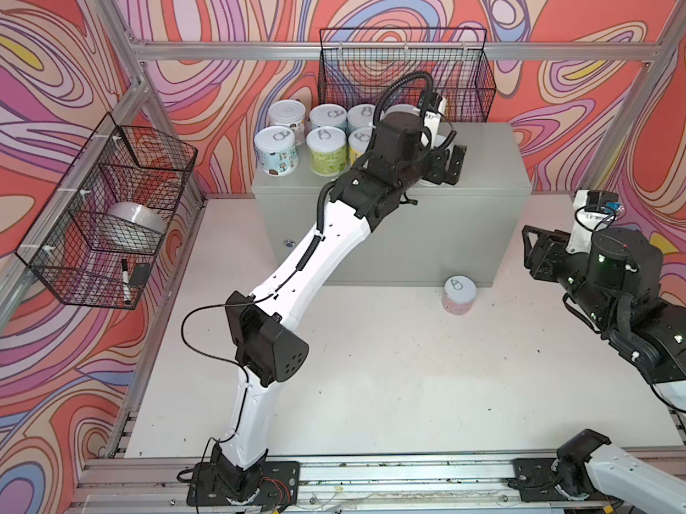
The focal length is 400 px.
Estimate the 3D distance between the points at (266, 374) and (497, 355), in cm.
57.8
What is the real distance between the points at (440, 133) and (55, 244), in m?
0.659
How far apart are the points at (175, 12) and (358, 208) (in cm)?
68.3
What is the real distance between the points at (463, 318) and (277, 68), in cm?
75.4
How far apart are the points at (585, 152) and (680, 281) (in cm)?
46.3
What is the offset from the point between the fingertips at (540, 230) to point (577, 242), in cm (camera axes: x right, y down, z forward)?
1.5, 1.9, -9.4
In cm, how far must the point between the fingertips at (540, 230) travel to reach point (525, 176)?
15.9
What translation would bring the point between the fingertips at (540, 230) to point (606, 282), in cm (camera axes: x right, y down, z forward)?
-0.4, 6.3, -19.7
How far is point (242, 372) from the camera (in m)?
0.572
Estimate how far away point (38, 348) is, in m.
0.675
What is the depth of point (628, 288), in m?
0.454
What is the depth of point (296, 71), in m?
0.980
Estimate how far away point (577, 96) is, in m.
1.043
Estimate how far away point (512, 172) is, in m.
0.788
